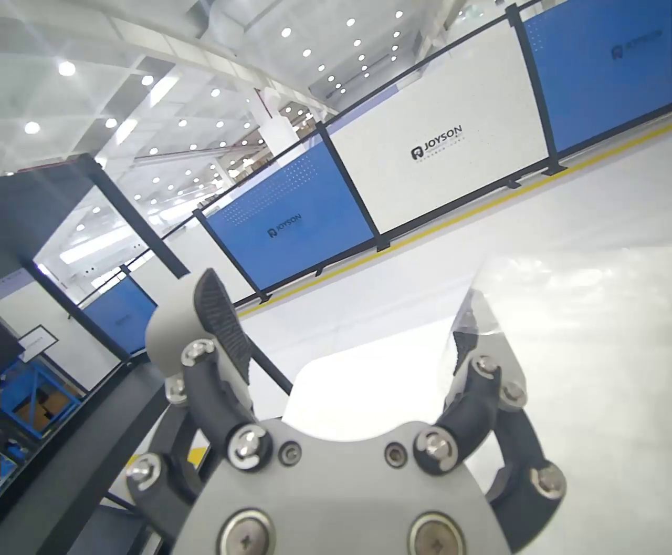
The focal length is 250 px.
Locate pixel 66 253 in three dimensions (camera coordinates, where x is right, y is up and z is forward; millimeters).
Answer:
(-4762, 417, 4014)

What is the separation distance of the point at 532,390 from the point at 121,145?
6992 millimetres

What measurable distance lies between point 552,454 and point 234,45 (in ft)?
21.91

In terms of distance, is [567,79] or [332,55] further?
[332,55]

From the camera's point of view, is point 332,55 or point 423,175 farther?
point 332,55

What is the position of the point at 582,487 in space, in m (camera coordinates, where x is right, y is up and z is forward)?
(0.160, -0.141, 0.146)

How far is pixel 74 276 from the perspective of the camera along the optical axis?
401.3 centimetres

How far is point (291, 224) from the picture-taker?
2.40 meters

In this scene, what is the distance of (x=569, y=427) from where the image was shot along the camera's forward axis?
0.18 meters

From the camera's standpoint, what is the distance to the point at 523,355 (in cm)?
24.5

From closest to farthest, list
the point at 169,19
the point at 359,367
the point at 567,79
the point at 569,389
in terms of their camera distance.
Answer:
1. the point at 569,389
2. the point at 359,367
3. the point at 567,79
4. the point at 169,19

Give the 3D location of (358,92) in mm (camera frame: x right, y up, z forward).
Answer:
(379, 4679, 6178)

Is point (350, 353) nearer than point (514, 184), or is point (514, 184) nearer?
point (350, 353)

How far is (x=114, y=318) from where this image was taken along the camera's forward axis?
8.875 feet

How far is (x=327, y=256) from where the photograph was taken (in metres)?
2.54

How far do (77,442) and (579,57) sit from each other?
2.93m

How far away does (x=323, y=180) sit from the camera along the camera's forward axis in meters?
2.17

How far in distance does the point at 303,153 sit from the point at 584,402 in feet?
7.50

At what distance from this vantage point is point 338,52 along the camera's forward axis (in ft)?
18.83

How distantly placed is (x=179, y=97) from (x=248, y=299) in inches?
188.15

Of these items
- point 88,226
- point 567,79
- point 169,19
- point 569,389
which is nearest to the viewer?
point 569,389

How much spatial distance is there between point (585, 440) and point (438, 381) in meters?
0.13

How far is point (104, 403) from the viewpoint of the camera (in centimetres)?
44.7
